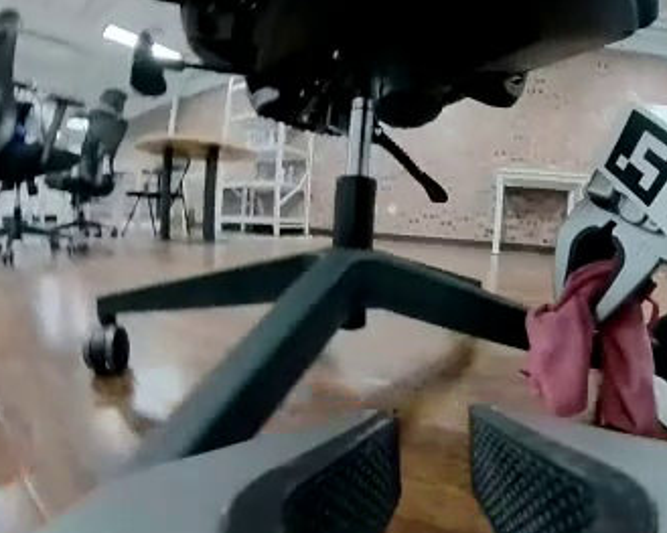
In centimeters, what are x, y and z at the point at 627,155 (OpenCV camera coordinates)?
(19.8, -8.2, 14.2)

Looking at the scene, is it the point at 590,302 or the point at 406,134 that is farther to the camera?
the point at 406,134

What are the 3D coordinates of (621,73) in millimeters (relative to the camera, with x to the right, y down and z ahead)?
(2972, -2215, 2036)

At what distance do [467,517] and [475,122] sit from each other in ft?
11.700

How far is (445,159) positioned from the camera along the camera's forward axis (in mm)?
3121

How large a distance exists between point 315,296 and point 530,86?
3716mm

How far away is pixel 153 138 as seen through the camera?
2076 millimetres

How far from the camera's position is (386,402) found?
0.329m

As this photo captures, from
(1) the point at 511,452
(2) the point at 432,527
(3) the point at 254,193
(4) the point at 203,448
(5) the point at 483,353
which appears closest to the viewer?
(1) the point at 511,452

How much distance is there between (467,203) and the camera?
120.07 inches

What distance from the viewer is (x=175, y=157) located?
8.802 ft

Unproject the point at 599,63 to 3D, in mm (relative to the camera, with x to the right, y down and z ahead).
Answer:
(2741, -2334, 2152)

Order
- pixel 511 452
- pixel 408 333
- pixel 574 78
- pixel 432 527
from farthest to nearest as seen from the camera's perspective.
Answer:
1. pixel 574 78
2. pixel 408 333
3. pixel 432 527
4. pixel 511 452

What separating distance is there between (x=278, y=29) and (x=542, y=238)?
3.224 meters

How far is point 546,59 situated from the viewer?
28.3cm

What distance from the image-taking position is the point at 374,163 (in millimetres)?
3539

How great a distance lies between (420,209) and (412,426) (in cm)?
326.7

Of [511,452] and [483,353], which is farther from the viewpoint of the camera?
[483,353]

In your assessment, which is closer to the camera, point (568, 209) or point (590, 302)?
point (590, 302)

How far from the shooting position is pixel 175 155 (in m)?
2.599

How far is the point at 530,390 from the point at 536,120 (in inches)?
134.63

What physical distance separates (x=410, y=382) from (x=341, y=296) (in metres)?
0.181

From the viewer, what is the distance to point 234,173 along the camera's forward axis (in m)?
4.183
